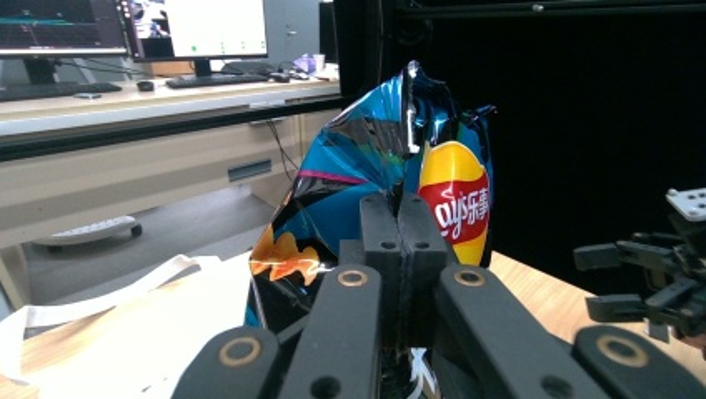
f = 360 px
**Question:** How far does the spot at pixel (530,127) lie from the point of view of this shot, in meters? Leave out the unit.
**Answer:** 1.23

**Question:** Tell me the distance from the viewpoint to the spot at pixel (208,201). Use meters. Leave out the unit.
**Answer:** 2.14

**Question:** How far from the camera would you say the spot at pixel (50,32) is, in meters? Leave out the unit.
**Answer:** 1.33

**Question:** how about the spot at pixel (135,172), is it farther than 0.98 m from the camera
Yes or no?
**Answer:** Yes

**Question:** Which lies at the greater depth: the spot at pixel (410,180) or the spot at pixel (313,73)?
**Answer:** spot at pixel (313,73)

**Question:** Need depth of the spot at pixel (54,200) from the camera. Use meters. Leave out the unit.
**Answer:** 1.19

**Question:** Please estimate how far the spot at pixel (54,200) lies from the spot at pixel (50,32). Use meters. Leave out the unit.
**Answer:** 0.65

